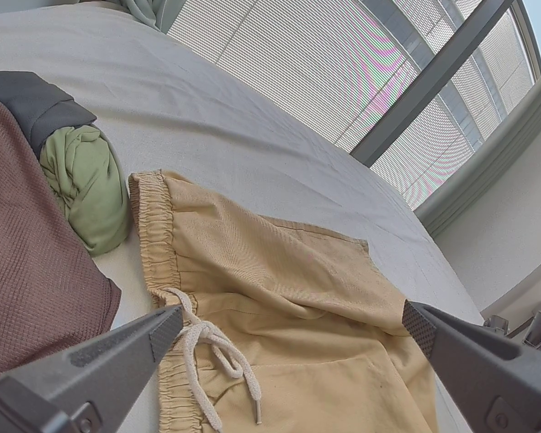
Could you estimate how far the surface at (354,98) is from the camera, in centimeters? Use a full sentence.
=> The distance between the lens and the surface at (354,98) is 119.7cm.
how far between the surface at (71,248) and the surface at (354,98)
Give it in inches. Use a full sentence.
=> Going straight from the surface at (71,248) to the surface at (354,98) covers 55.5in.
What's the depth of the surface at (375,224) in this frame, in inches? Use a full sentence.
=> The surface at (375,224) lies at roughly 26.8in from the camera.
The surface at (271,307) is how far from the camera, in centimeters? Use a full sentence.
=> In camera coordinates, the surface at (271,307) has a depth of 22.5cm.
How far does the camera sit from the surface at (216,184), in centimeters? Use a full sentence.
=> The surface at (216,184) is at a depth of 35.2cm.
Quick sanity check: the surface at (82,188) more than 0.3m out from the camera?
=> No
